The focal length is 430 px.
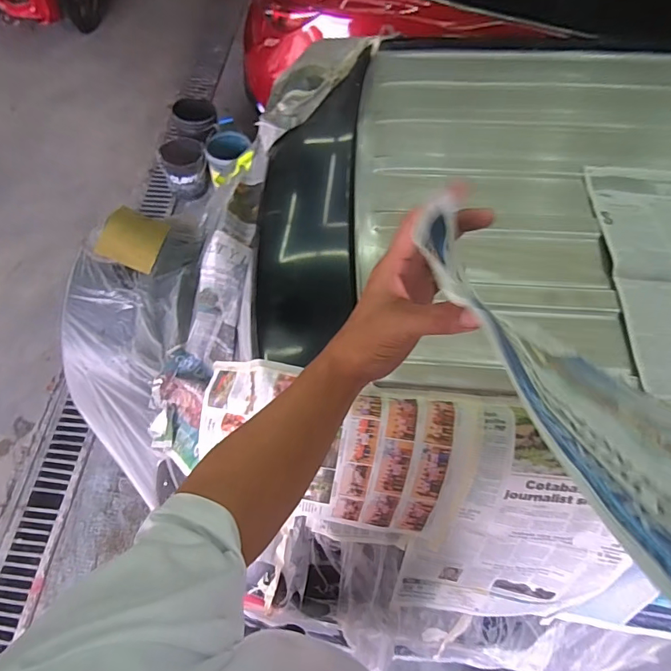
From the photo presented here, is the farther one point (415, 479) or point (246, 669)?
point (415, 479)

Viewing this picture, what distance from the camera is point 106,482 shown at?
1.943 m

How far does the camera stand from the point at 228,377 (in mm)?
773

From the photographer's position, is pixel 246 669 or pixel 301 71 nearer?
pixel 246 669

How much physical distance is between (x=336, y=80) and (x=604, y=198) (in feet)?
2.043

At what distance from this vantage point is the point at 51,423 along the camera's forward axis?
6.685ft

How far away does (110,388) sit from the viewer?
1040 millimetres

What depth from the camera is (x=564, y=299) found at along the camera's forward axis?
731 mm

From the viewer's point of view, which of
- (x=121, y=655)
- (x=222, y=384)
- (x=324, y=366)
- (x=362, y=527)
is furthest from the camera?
(x=222, y=384)

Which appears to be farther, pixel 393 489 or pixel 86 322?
pixel 86 322

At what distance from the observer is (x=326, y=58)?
1.123 metres

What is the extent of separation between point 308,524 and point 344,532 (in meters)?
0.065

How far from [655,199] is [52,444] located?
2.425 m

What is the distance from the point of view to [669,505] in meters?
0.242

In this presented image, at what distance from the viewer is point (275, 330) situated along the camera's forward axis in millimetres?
695

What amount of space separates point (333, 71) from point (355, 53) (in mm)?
106

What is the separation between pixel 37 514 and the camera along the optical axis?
71.57 inches

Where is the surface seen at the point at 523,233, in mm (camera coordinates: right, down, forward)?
(334, -177, 850)

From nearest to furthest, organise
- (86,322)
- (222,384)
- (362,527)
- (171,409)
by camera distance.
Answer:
1. (362,527)
2. (222,384)
3. (171,409)
4. (86,322)

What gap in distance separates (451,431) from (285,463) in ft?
1.127

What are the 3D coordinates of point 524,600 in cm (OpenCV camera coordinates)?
(33.6, 47.9, 76.2)

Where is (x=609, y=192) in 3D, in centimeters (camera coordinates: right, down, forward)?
(48.9, -24.9, 87.6)

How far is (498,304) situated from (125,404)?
2.806 feet
